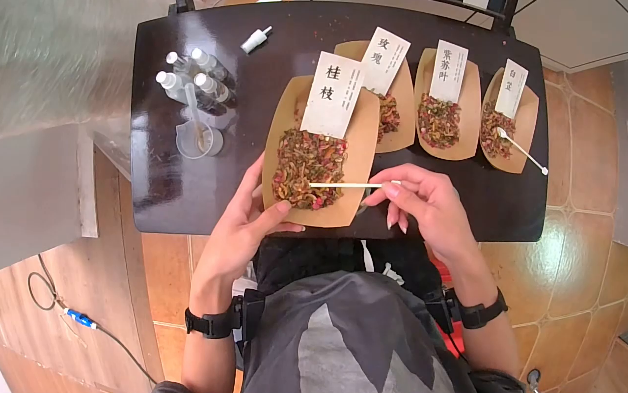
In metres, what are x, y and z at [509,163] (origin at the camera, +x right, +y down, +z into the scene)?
(0.332, -0.063, 0.430)

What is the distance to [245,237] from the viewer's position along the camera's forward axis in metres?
0.301

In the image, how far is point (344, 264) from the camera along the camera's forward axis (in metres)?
0.462

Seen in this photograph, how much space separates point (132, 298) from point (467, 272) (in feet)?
4.234

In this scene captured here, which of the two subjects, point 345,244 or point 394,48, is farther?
point 345,244

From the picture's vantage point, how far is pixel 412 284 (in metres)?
0.473

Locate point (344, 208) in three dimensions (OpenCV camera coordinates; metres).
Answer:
(0.036, 0.014, 0.362)

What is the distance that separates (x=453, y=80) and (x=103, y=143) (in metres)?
1.174

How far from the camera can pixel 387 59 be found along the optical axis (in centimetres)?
41.1

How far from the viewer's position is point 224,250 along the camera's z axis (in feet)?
0.978

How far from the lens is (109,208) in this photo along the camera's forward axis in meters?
1.020

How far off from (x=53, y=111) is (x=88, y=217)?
0.800 meters

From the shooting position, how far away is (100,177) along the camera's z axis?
100.4cm

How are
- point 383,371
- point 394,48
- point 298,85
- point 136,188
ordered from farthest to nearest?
point 136,188
point 394,48
point 298,85
point 383,371

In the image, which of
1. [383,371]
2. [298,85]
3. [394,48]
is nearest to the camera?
[383,371]

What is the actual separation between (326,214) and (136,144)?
0.339 m

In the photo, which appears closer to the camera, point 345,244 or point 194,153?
point 194,153

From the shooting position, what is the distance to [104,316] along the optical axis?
3.573 ft

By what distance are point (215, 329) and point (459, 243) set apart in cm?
29.0

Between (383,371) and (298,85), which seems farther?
(298,85)

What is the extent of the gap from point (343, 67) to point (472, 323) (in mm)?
331

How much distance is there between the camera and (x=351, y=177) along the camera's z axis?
363 millimetres

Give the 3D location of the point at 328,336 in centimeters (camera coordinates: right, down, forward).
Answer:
(2.0, 15.3, 30.9)
